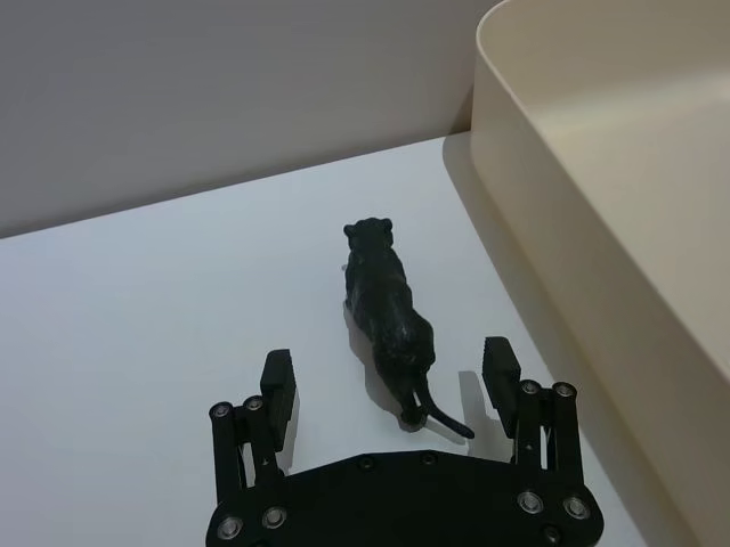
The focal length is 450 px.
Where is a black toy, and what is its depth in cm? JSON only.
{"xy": [382, 301], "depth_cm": 17.3}
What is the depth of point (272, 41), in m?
0.204
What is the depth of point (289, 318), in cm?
21.3
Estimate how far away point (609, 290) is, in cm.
15.7
